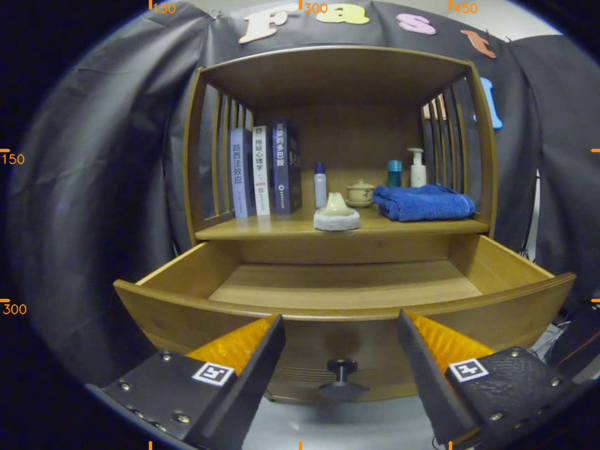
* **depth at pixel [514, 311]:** 0.113 m
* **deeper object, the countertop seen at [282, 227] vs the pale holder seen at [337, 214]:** The countertop
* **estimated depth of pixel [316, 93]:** 0.509 m
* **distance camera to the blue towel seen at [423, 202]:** 0.345 m
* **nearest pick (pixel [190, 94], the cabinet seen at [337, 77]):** Pixel [190, 94]
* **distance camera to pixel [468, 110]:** 0.541 m
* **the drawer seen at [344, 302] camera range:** 0.343 m
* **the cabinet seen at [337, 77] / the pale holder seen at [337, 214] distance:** 0.374 m
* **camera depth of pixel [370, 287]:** 0.374 m
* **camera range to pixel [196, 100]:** 0.334 m
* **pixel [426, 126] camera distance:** 0.540 m
